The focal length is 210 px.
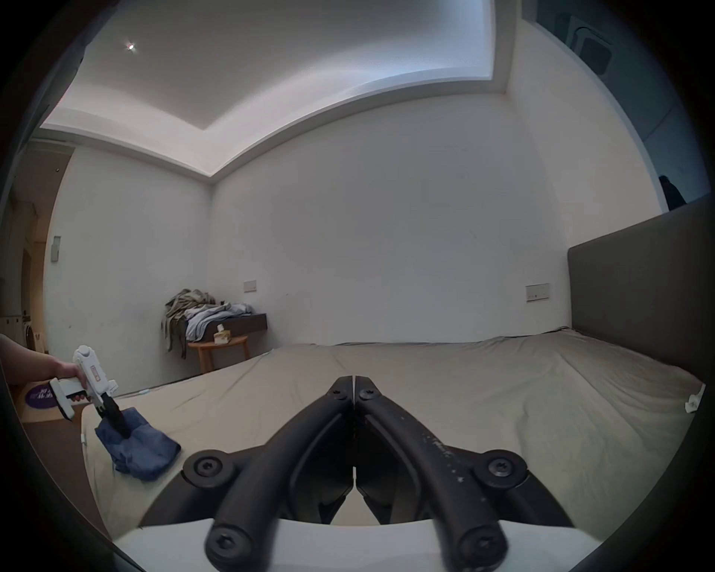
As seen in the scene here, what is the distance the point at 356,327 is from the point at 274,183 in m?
1.457

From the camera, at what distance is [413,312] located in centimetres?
127.6

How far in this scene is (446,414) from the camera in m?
0.477

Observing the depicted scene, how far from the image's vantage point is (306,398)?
25.88 inches

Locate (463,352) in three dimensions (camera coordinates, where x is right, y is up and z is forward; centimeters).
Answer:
(54.6, -33.9, 97.6)

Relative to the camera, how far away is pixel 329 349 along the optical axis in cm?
133.0

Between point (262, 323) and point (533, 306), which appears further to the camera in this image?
point (262, 323)

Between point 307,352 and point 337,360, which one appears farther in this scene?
point 307,352

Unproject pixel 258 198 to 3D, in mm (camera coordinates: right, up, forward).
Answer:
(-943, 837, 1751)

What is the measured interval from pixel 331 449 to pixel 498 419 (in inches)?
21.95

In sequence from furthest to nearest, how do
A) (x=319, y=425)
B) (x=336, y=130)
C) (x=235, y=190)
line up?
(x=235, y=190), (x=336, y=130), (x=319, y=425)

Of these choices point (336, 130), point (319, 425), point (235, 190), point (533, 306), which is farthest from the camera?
point (235, 190)

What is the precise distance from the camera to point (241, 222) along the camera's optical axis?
1822mm

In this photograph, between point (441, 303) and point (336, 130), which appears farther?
point (336, 130)

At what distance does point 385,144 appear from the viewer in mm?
1333

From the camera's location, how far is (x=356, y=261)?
1.407 m

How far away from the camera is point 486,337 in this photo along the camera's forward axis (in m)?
1.109

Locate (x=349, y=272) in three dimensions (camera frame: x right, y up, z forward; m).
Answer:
(-0.059, 0.094, 1.427)

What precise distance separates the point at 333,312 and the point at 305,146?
4.772 feet

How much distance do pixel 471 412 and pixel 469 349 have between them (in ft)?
1.970

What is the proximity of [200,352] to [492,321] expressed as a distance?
1.796m

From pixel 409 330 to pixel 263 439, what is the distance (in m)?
1.043

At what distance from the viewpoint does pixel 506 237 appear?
1.065m
